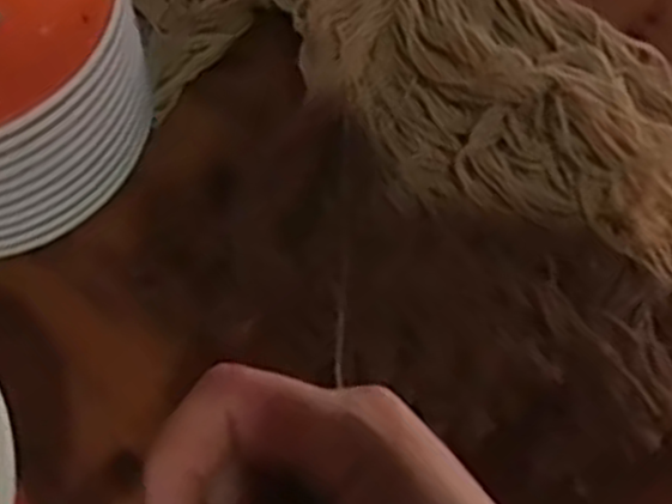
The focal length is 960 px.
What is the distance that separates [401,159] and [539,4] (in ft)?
0.343

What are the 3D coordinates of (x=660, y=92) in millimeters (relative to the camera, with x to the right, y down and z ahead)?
(148, -73, 437)

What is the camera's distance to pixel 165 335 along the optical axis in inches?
16.48

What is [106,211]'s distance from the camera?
17.92 inches

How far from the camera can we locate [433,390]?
39.7cm

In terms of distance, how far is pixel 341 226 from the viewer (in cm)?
41.6

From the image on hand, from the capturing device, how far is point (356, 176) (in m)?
0.416

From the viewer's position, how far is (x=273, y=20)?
0.506 m

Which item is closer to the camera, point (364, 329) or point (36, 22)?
point (36, 22)

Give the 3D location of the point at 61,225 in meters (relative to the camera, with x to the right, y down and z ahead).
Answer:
(-0.127, -0.013, 0.441)

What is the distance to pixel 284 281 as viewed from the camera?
419 mm

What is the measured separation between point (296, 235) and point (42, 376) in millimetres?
124

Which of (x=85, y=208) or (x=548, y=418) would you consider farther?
(x=85, y=208)

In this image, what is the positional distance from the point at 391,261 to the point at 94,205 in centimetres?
14.4

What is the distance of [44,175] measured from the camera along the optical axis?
0.425 m

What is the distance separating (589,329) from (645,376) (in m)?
0.027

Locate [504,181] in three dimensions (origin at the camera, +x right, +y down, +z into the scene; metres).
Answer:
(0.068, -0.029, 0.390)

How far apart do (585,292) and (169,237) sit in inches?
7.34

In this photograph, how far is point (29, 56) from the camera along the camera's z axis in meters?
0.367

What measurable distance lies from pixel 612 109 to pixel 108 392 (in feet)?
0.785
